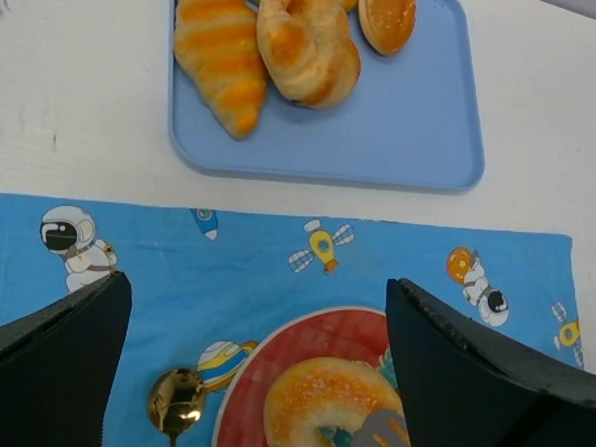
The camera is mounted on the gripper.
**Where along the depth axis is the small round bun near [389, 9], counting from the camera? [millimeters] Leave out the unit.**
461

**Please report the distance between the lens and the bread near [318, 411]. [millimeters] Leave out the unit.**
327

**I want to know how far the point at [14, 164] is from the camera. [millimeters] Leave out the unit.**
347

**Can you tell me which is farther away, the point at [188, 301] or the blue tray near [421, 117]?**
blue tray near [421, 117]

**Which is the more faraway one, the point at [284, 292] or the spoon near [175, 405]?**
point at [284, 292]

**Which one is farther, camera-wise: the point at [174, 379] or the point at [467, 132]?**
point at [467, 132]

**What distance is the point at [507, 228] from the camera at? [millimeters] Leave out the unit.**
518

